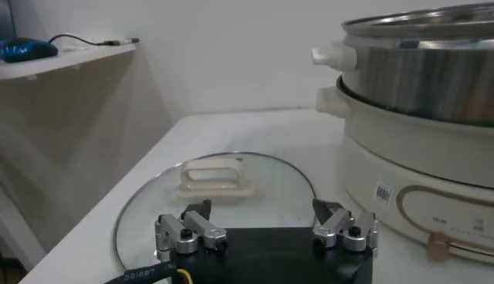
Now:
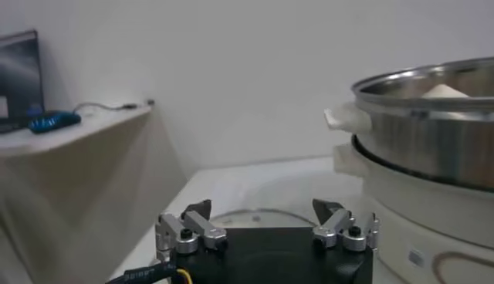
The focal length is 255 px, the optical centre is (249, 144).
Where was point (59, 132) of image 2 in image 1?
[33, 61]
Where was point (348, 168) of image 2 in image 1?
[330, 108]
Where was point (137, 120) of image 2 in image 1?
[120, 58]
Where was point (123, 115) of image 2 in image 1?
[105, 51]
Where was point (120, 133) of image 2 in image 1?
[103, 73]
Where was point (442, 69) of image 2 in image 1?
[440, 13]
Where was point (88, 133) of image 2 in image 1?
[67, 65]
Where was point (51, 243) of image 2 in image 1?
[39, 183]
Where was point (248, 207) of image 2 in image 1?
[232, 151]
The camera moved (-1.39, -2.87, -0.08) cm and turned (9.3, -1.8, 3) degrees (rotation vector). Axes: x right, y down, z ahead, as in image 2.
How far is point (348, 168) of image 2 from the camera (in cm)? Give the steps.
In image 1: (330, 108)
Lens distortion: small
Corrected for the turn = (330, 108) rotated by (-9.3, 1.8, -3) degrees = (337, 145)
Disparity in y = 145 - 168 = -23 px
Pixels from centre = 145 - 144 = 1 px
Depth = (focal length · move down - pixels from centre · move ahead) / disparity = (255 · (-2.87) - 1 · (-0.08)) / (-23) = (-731.85 - (-0.08)) / (-23) = -731.77 / (-23) = 31.8 cm
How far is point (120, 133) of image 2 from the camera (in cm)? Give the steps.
In image 1: (103, 73)
Lens distortion: small
Corrected for the turn = (103, 73) rotated by (-9.3, 1.8, -3) degrees = (115, 124)
Disparity in y = 124 - 133 = -9 px, too small to triangulate
Estimated depth ≈ 74.4 cm
